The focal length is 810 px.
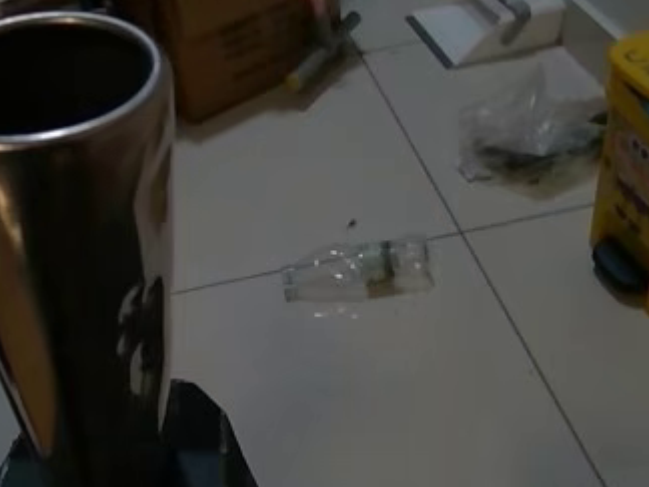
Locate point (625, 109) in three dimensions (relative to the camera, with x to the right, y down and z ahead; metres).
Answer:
(0.322, -0.143, 0.947)

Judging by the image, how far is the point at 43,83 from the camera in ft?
0.226

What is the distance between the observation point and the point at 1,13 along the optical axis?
3.761 ft

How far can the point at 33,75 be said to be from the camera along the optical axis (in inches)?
2.71

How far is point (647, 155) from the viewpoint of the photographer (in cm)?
93.9

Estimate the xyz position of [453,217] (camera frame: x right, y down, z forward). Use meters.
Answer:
(0.179, -0.035, 1.189)

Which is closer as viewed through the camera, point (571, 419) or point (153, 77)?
point (153, 77)

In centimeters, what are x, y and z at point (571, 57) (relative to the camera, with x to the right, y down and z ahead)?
(41.1, -31.2, 146.7)

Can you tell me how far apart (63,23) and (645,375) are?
981 millimetres

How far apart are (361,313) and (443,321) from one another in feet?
0.338

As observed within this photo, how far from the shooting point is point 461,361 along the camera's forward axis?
3.250 feet

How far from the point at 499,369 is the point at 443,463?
14.8 centimetres

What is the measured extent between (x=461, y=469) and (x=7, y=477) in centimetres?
85.4

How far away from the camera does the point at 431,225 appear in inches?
46.42

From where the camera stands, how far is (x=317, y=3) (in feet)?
4.642

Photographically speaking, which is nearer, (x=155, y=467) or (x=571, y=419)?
(x=155, y=467)

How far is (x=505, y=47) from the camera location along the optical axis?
1.478 metres

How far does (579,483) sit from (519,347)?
0.188 metres

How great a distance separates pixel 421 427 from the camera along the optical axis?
0.922 meters

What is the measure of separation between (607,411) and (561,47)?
30.53 inches
